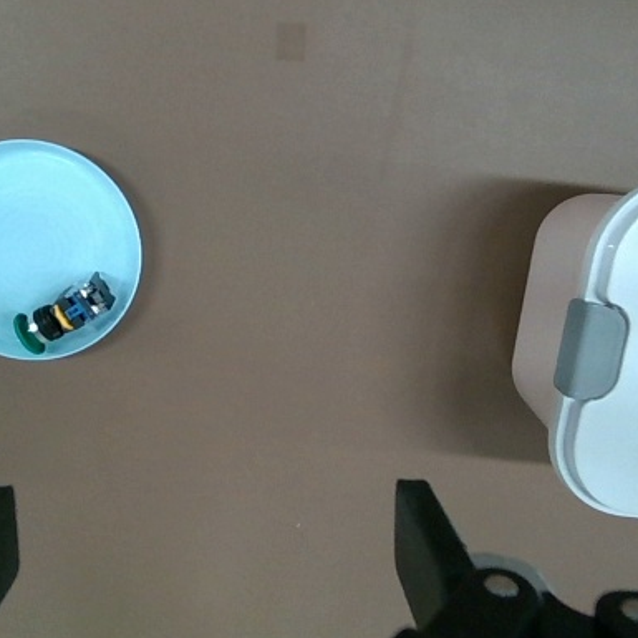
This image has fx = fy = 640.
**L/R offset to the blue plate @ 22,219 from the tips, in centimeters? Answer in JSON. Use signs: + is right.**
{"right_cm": -18.3}

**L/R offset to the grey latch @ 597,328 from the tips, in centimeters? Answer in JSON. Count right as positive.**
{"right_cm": 22.9}

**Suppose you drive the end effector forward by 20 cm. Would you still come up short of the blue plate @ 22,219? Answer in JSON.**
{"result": true}

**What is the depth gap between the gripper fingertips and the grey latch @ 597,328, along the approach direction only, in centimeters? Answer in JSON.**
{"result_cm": 24.0}

